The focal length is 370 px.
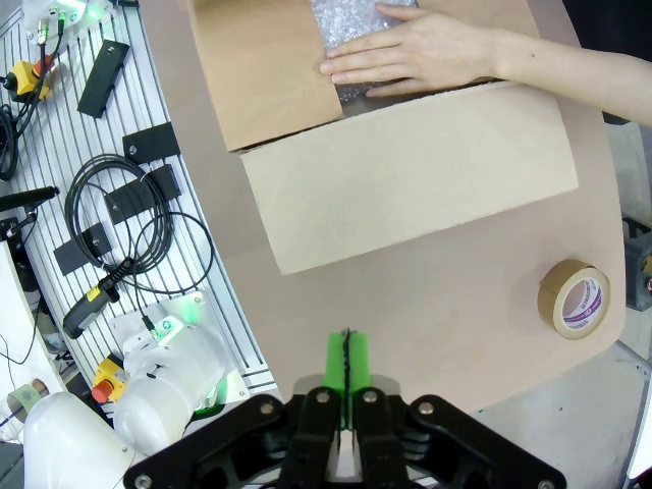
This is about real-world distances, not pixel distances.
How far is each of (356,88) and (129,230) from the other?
0.48m

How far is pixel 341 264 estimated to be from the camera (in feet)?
1.53

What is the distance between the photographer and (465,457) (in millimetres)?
87

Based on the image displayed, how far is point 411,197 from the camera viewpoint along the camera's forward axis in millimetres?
337

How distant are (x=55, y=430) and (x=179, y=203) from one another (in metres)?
0.42

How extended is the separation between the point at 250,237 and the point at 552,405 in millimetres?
1892

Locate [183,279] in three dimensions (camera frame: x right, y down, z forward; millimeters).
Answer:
(-262, 47, 631)

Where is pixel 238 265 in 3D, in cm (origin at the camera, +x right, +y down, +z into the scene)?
(-11.6, 1.5, 46.9)

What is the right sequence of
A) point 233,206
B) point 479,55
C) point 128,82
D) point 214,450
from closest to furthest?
point 214,450, point 479,55, point 233,206, point 128,82

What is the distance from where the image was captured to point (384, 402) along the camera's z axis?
0.352 feet

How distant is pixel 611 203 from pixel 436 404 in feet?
1.76

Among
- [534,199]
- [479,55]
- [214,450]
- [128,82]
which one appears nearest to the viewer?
[214,450]

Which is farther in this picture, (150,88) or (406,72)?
(150,88)

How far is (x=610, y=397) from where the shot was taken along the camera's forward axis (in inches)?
60.91

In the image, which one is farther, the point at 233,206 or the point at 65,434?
the point at 233,206

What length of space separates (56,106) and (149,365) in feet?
1.81

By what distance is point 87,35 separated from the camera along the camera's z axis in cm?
51.8

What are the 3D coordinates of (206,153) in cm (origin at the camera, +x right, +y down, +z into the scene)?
(-15.4, -12.9, 43.6)

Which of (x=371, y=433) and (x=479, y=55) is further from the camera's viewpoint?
(x=479, y=55)

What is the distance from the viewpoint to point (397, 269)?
0.47 metres

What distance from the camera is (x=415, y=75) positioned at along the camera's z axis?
311 millimetres

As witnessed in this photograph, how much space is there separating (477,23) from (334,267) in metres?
0.34

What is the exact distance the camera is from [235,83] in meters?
0.32
